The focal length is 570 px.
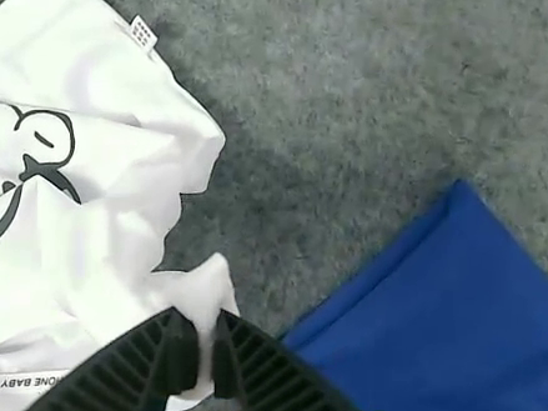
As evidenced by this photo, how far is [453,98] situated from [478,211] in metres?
0.063

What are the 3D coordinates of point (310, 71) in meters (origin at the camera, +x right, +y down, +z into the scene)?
(0.018, -0.069, 0.298)

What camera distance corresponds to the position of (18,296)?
24.7cm

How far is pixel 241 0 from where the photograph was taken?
29.0 cm

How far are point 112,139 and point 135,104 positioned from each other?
0.069 feet

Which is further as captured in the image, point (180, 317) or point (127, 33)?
point (127, 33)

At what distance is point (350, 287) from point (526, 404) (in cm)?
10.5

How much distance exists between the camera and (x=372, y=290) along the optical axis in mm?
289

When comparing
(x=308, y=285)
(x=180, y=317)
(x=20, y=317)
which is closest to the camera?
(x=180, y=317)

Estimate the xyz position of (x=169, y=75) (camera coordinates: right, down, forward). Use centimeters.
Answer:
(-5.0, -6.2, 27.2)

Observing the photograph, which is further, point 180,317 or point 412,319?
point 412,319

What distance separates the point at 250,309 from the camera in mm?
291

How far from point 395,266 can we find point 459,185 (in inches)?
2.15

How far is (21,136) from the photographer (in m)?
0.261

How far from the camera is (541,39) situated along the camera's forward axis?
32.7 cm

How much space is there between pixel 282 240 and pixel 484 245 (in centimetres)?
10.2

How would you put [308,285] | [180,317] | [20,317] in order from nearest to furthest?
[180,317] → [20,317] → [308,285]

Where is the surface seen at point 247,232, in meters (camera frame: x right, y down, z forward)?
(-0.013, 0.014, 0.291)

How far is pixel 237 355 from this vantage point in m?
0.112

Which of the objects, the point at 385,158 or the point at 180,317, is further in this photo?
the point at 385,158

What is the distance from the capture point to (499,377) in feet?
0.984

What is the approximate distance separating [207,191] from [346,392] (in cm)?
12.1

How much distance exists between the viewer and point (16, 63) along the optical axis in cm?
26.4
